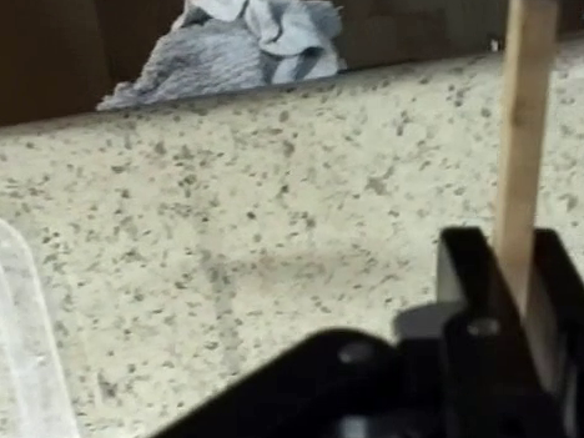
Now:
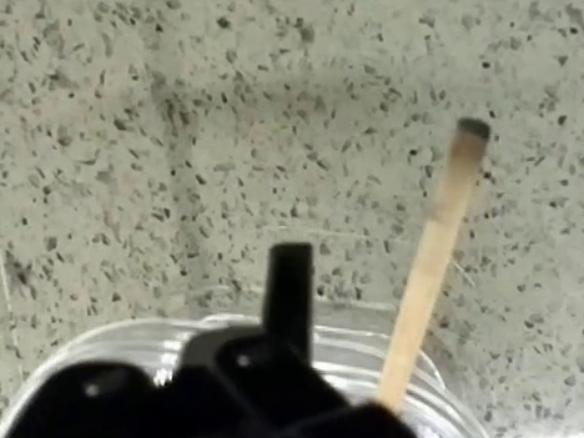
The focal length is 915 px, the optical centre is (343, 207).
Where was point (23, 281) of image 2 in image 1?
[111, 395]
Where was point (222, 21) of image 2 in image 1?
[250, 214]
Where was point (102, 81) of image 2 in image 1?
[166, 256]
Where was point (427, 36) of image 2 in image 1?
[394, 223]
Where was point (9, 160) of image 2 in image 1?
[98, 311]
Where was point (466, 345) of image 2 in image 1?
hidden
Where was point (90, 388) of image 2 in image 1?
on the gripper
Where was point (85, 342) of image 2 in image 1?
hidden
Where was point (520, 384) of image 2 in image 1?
out of view
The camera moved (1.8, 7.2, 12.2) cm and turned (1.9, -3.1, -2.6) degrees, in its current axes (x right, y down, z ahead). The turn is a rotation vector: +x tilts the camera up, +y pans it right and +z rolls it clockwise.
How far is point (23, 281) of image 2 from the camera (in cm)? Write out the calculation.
Match in image 1: (111, 395)
Lens distortion: small
Corrected for the turn = (111, 395) rotated by (-1.9, 3.1, 2.6) degrees = (153, 415)
Parallax in y = 415 - 281 = 134 px
Pixels from centre = 415 - 207 = 208 px
Depth = (focal length * move down - pixels from centre * move ahead) / parallax = (915 * 7.2 - 208 * 12.2) / 134 = (6588 - 2537.6) / 134 = 4050.4 / 134 = 30.2 cm
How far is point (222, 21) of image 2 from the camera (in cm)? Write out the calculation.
Match in image 1: (250, 214)
Lens distortion: small
Corrected for the turn = (250, 214) rotated by (-1.9, 3.1, 2.6) degrees = (299, 241)
Parallax in y = 241 - 21 = 220 px
Pixels from centre = 241 - 207 = 34 px
Depth = (focal length * move down - pixels from centre * move ahead) / parallax = (915 * 7.2 - 34 * 12.2) / 220 = (6588 - 414.8) / 220 = 6173.2 / 220 = 28.1 cm
